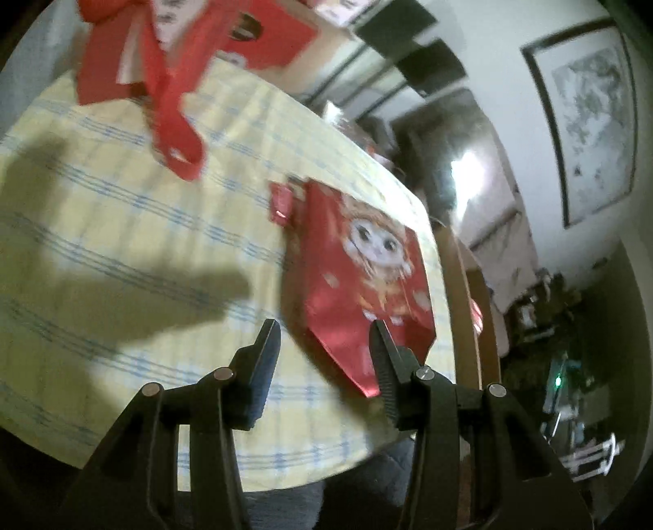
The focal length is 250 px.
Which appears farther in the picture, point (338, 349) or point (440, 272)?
point (440, 272)

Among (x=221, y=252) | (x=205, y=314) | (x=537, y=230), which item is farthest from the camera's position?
(x=537, y=230)

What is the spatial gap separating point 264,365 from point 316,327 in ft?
0.278

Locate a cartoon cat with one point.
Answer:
(377, 248)

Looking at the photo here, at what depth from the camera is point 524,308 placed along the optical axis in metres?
1.994

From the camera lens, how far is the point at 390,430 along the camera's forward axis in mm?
199

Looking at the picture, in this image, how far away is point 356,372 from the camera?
0.174 m

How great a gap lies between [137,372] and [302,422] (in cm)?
11.3

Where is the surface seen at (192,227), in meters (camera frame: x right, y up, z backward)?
(-0.086, 0.023, -0.148)

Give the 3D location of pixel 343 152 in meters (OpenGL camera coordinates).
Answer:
(0.026, 0.153, -0.327)

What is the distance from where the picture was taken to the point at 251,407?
0.214 ft

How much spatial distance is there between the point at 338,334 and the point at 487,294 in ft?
1.918

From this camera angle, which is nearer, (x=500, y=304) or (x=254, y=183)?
(x=254, y=183)

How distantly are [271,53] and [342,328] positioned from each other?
1.946ft

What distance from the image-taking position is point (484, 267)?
4.483ft

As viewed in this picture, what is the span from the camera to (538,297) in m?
2.173

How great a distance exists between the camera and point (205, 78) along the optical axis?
0.196 meters

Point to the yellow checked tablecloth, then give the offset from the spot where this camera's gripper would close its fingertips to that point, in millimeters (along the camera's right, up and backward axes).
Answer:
[123, 228], offset (-120, 55, 16)

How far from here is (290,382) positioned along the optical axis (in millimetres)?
157
